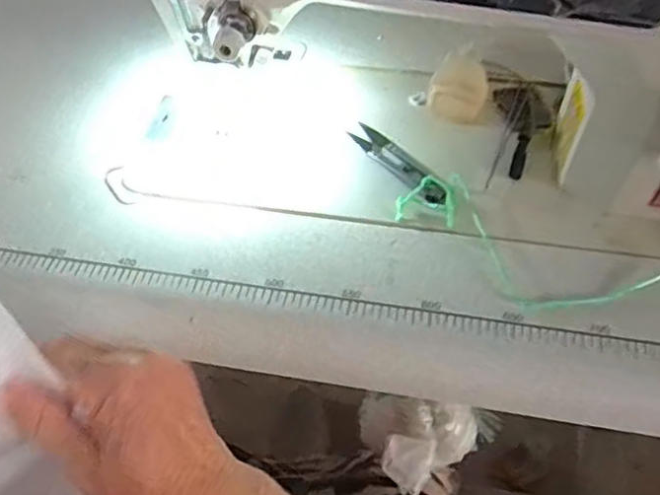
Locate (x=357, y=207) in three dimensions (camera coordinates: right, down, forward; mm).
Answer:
(19, -28, 442)

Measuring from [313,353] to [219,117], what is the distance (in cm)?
22.0

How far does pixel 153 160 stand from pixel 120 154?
0.027 meters

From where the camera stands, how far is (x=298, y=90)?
1.698 feet

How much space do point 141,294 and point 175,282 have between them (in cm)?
2.2

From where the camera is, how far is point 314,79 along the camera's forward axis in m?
0.529

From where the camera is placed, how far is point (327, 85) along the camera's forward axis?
0.526 meters

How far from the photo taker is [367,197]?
44.6cm

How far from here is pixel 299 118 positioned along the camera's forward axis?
0.497m

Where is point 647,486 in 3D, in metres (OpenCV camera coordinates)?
(0.437, 0.330, 0.884)

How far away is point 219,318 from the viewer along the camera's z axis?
388 millimetres

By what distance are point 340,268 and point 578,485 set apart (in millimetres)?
695

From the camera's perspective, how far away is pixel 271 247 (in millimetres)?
416

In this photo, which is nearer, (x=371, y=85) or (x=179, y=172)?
(x=179, y=172)

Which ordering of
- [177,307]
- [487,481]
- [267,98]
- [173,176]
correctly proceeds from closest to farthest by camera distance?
[177,307], [173,176], [267,98], [487,481]

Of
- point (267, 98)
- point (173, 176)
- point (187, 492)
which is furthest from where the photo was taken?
point (267, 98)

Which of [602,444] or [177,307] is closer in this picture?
[177,307]

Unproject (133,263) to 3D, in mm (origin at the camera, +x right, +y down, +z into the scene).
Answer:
(-129, 11, 407)

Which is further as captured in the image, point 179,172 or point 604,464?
point 604,464

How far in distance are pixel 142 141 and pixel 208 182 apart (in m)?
0.071

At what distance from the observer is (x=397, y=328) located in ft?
1.247

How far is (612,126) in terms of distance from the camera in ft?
1.303

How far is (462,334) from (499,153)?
0.512 feet
